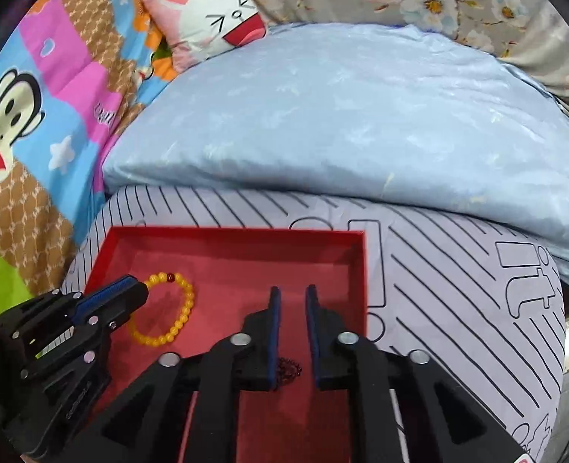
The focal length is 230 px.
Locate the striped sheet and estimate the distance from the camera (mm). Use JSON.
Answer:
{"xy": [460, 285], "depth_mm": 150}

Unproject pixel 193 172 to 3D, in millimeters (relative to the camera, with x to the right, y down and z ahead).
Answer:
(-109, -70, 258)

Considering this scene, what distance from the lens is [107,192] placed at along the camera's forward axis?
0.358 meters

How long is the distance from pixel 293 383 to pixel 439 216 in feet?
0.634

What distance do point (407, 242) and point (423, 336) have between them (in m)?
0.081

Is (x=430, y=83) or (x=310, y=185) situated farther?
(x=430, y=83)

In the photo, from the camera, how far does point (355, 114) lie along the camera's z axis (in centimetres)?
24.3

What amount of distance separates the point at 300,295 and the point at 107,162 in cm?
40.0

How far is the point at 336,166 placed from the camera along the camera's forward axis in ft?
0.678

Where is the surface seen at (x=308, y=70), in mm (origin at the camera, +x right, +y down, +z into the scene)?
(40, -285, 341)

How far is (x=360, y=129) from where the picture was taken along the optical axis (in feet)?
0.740

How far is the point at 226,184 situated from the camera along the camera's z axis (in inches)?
9.95

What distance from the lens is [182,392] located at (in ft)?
0.189

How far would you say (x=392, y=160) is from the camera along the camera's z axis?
196mm

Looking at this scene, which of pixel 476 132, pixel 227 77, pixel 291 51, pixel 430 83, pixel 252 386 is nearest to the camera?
pixel 252 386

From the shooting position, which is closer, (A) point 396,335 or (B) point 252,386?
(B) point 252,386

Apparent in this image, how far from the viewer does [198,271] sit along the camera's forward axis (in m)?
0.202

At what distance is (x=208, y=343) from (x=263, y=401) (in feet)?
0.211

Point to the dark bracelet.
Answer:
(289, 370)
